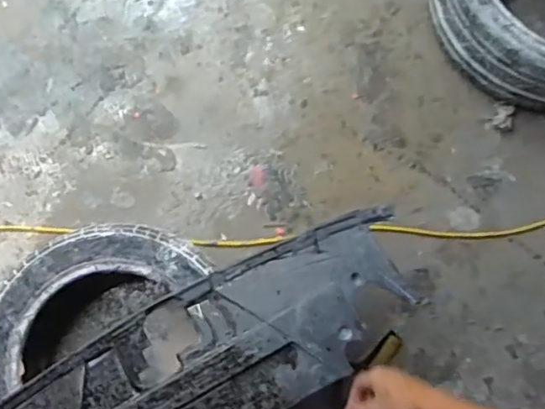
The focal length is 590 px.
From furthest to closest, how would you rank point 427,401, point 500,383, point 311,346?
point 500,383 > point 311,346 > point 427,401

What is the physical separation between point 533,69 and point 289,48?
601 mm

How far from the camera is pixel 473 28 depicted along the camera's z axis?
1393 mm

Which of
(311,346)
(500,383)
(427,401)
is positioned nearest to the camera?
(427,401)

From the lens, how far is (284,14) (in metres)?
1.603

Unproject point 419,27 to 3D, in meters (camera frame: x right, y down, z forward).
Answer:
(0.393, -0.477, 1.598)

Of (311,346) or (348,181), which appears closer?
(311,346)

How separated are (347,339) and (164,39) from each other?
929 mm

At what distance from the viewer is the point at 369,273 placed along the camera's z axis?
4.128 ft

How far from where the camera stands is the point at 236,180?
151.9 cm

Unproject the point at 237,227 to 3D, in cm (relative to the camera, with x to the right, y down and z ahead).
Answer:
(-9.1, 5.7, 148.6)

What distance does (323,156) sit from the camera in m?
1.560

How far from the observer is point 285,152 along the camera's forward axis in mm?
1555

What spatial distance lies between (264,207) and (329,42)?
479mm

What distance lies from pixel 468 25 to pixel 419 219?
1.586ft

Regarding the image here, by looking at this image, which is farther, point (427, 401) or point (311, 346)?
point (311, 346)

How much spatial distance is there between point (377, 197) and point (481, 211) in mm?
275

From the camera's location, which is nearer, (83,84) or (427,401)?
(427,401)

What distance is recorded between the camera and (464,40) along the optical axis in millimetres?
1436

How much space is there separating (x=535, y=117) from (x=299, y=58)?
0.620 m

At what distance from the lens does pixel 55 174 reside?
4.956 ft

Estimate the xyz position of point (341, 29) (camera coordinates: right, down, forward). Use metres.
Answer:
(0.183, -0.470, 1.587)

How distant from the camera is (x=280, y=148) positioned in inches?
61.24
